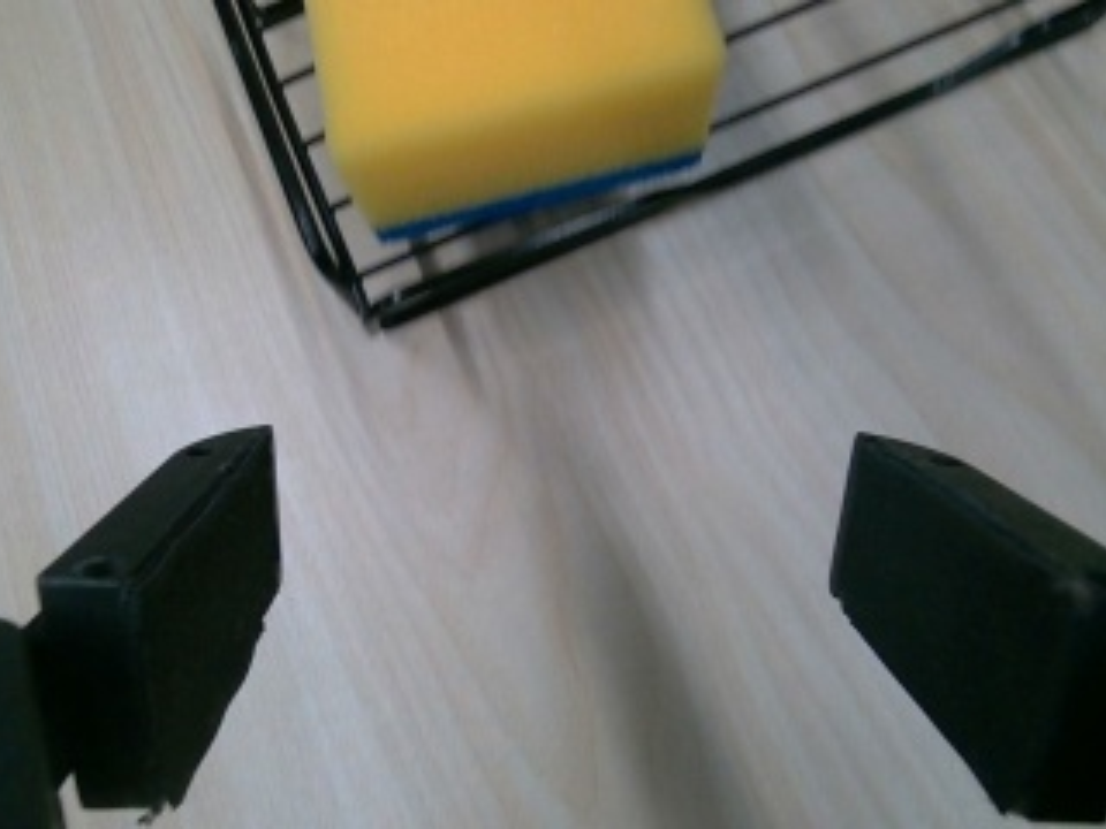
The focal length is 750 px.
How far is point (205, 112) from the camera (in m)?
0.215
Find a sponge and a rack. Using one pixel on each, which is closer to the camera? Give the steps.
Sponge: at (506, 105), depth ~ 12.8 cm
Rack: at (831, 60), depth ~ 19.5 cm
Compare the depths: 12.8 < 19.5
Closer to the camera: sponge
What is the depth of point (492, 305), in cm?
19.1
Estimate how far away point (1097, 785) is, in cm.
6.2
